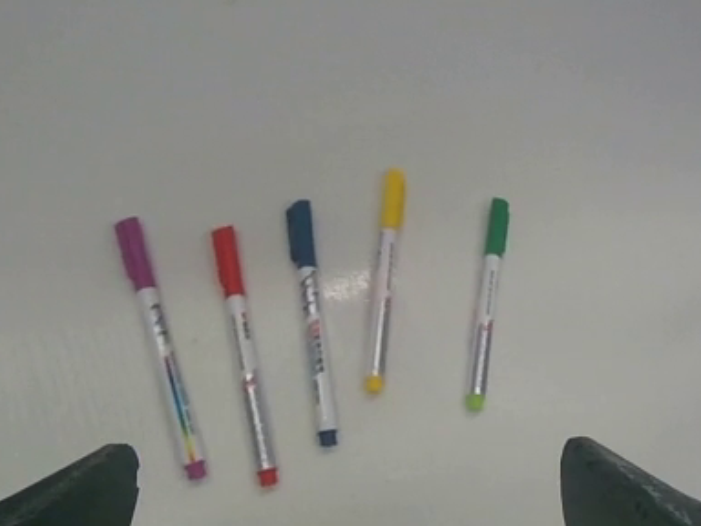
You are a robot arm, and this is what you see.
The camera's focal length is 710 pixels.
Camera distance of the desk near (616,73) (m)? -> About 0.557 meters.
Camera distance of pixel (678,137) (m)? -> About 0.550 meters.
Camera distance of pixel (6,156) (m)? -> About 0.383 meters.
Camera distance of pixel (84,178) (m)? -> About 0.391 meters.
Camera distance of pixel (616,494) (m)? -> About 0.111 meters.
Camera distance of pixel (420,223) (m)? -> About 0.444 meters.
